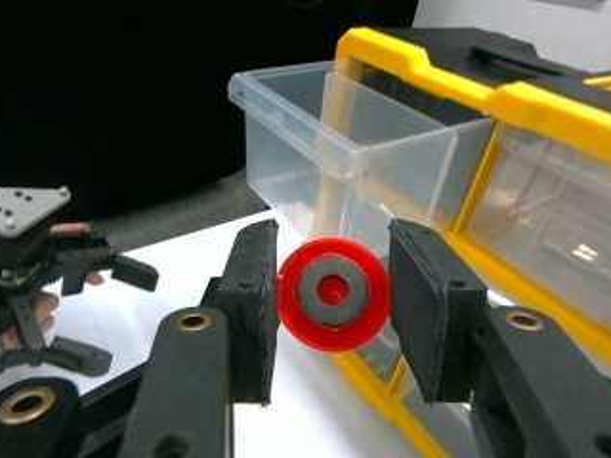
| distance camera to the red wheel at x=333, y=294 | 0.1 metres |
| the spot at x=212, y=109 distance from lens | 1.5 metres |
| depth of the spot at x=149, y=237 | 1.5 metres |
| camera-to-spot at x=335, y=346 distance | 0.1 metres |
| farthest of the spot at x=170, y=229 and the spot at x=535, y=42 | the spot at x=170, y=229 |
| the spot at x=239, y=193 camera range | 1.8 metres |
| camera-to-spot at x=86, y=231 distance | 0.4 metres |
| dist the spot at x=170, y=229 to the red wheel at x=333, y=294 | 1.6 metres |
